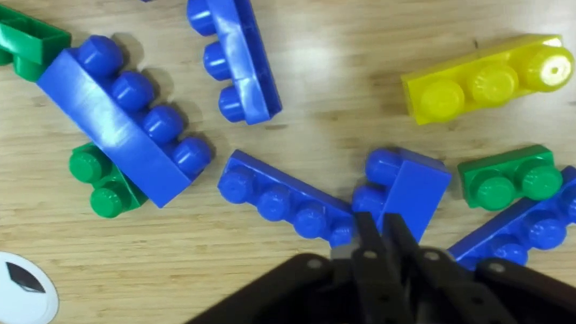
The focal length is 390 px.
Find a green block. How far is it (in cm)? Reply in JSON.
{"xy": [503, 177], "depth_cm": 28.4}
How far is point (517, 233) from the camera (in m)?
0.306
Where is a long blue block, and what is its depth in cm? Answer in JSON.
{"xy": [287, 199], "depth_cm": 29.9}
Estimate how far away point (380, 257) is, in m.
0.126
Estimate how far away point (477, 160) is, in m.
0.310
